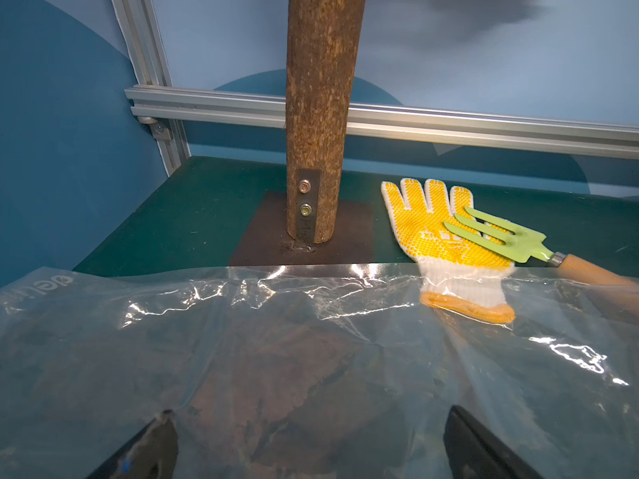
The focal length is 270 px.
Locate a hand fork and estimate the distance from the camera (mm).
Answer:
[513, 241], 280 mm

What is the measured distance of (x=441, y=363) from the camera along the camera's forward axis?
0.179 metres

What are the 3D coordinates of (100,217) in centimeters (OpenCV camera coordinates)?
(-29.1, -2.7, 34.7)

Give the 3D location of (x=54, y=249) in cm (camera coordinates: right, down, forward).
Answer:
(-30.1, 1.0, 29.5)

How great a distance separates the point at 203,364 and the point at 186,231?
15.4 centimetres

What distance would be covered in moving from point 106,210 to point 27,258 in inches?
4.05

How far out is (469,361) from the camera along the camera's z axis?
0.591 ft

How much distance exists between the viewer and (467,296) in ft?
0.749

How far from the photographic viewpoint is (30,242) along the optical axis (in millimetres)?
274

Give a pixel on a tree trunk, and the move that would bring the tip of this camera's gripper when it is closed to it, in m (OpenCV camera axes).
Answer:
(319, 124), offset (0.002, -0.135, 0.113)

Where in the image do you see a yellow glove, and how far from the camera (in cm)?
(443, 232), 28.9 cm

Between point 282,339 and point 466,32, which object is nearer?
point 282,339

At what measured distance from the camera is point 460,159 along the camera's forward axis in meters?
0.402

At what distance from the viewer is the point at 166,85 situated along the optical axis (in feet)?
1.285

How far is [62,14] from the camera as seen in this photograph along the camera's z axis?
0.938 ft

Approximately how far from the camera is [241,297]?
21.1 centimetres

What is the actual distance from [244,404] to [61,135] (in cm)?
35.2

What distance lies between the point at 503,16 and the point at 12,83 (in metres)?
0.526

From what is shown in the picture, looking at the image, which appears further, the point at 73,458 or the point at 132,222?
the point at 132,222

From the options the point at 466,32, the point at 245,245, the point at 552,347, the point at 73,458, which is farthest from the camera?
the point at 466,32
